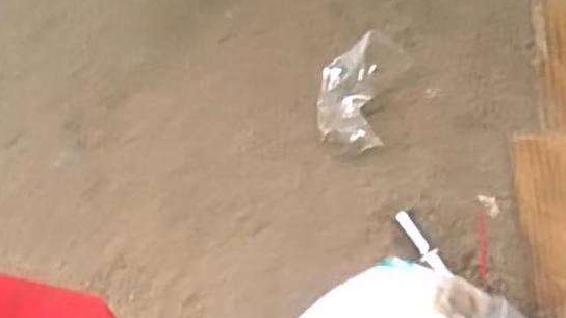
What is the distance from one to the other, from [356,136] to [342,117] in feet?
0.067

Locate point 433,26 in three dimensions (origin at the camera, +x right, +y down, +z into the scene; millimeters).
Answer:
(134, -117, 667)

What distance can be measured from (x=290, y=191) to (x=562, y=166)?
0.241 metres

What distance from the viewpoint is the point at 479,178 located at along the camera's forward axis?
67.5 cm

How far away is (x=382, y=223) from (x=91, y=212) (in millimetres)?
253

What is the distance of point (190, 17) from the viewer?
65.1 centimetres

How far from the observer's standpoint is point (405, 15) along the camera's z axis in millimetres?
665

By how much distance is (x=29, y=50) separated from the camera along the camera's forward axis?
0.644 meters

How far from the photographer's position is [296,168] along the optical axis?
0.660 m

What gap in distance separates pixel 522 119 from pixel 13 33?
0.452 m

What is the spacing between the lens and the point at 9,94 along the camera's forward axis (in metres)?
0.644

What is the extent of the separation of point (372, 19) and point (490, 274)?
25.0cm

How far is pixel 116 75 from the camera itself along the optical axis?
2.131 ft

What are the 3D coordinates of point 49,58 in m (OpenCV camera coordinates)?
(-0.200, -0.086, 0.646)

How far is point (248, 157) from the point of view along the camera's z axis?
657mm

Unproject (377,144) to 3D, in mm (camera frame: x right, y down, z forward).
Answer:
(80, -12, 642)

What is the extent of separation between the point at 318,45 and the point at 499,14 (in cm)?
16.5

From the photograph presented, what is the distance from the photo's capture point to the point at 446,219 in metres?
0.671
